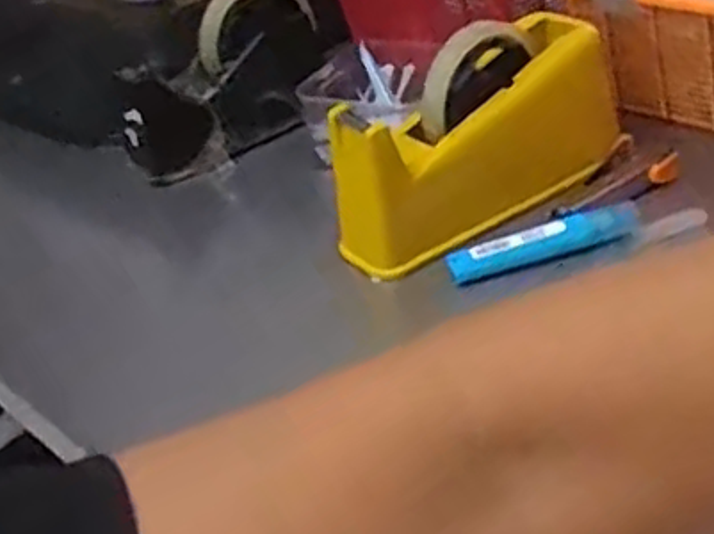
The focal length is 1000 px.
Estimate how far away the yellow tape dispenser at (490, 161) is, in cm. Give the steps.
Edges: (335, 210), (611, 73)
True size ≈ 19.2 cm
Apparent size = √((611 − 335)² + (210 − 73)²) = 308 px
Depth = focal length × true size / apparent size = 1000 × 19.2 / 308 = 62.3 cm
